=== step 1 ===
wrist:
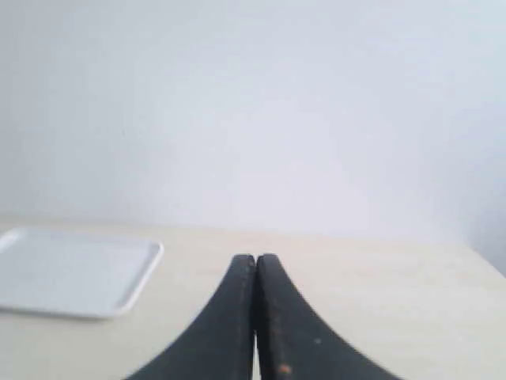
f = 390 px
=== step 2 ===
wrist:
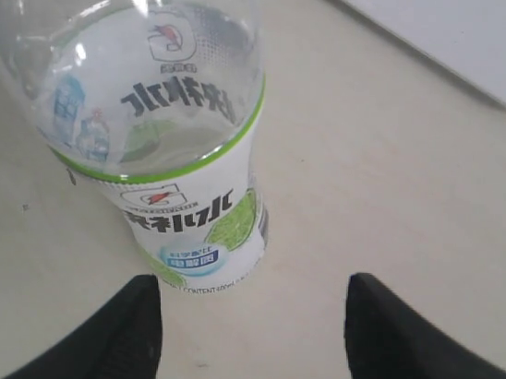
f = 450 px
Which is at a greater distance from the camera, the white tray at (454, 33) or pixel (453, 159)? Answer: The white tray at (454, 33)
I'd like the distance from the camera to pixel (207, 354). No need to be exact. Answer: 24 cm
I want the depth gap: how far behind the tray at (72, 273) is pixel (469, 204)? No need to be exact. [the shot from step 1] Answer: 13 cm
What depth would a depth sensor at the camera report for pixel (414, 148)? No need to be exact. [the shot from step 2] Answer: 28 cm
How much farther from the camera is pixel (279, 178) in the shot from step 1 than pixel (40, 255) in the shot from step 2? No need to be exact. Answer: 37 cm
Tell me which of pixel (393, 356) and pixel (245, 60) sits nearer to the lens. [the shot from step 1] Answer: Pixel (393, 356)
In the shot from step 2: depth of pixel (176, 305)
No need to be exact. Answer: 25 cm
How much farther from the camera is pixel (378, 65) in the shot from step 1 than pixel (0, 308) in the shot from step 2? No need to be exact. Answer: 32 cm
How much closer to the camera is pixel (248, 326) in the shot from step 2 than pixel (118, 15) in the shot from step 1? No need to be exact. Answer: 31 cm
